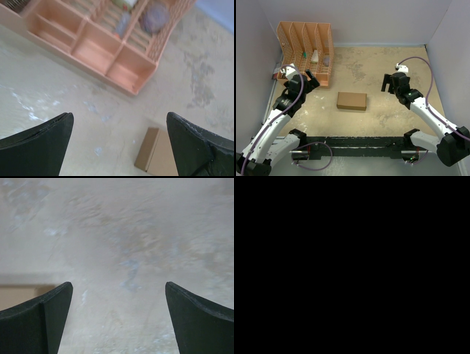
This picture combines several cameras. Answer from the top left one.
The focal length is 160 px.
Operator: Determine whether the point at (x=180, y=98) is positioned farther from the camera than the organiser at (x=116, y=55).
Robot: Yes
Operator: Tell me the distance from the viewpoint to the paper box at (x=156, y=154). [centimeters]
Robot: 31 cm
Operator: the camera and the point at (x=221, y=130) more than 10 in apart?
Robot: Yes
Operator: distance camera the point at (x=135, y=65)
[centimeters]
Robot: 36 cm
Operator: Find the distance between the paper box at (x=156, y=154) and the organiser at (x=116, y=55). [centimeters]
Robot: 21 cm
